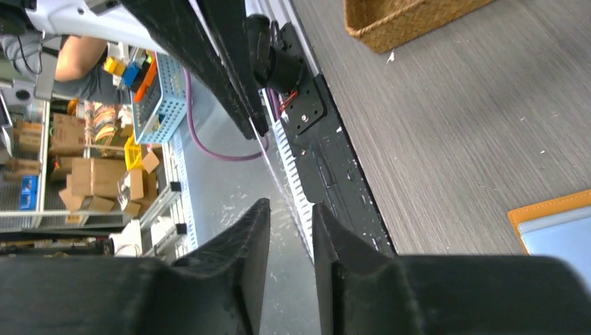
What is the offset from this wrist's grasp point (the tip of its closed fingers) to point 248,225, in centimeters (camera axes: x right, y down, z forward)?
(-1.3, 0.2, -4.8)

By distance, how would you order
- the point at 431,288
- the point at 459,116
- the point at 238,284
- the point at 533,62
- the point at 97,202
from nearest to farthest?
1. the point at 431,288
2. the point at 238,284
3. the point at 533,62
4. the point at 459,116
5. the point at 97,202

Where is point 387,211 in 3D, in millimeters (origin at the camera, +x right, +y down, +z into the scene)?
(110, 53, 370)

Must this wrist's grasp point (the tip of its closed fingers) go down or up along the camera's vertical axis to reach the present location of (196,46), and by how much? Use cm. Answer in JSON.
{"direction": "up", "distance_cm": 6.4}

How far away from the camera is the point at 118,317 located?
3.0 centimetres

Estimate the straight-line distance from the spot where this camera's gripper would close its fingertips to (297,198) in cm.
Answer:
33.3

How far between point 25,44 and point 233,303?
2.614ft

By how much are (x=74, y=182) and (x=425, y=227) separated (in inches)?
130.23

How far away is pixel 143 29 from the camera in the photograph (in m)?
0.333

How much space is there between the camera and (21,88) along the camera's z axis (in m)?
0.631

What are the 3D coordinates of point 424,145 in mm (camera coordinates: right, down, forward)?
(145, -26, 343)

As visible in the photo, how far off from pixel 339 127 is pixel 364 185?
3.65 inches

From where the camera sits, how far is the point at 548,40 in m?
0.269

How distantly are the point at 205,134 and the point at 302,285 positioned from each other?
430 millimetres

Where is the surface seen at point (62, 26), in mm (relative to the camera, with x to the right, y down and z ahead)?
(-242, -146, 307)

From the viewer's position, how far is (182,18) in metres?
0.107

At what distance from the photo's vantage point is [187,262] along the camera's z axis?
0.039m

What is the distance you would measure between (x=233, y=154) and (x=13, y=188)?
333.5cm

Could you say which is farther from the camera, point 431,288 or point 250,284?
point 250,284

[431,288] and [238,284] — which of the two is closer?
[431,288]

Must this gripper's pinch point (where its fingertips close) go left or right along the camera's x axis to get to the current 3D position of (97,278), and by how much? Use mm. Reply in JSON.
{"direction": "left", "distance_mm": 19}

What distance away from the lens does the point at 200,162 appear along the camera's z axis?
0.727 meters

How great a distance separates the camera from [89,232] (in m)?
3.002

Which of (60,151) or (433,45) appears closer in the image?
(433,45)

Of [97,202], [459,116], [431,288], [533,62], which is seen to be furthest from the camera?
[97,202]

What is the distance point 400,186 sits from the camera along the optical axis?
36.0cm

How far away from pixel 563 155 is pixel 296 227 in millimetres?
335
